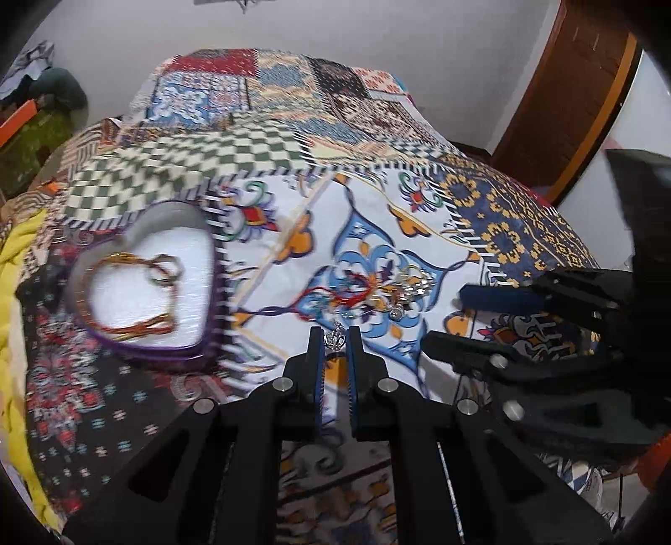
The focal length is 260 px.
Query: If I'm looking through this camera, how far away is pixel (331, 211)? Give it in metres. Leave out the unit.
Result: 0.178
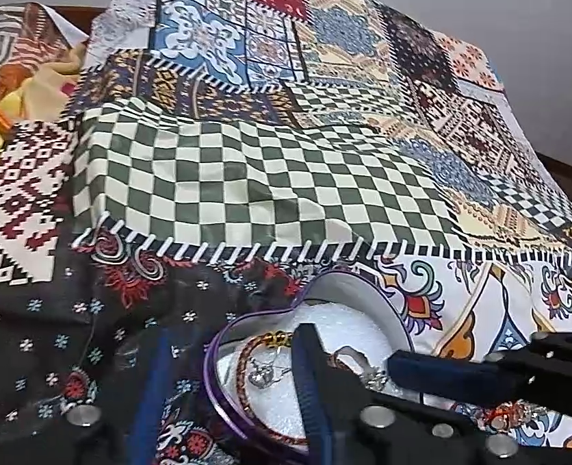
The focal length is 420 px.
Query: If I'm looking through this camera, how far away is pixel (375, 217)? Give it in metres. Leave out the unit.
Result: 0.256
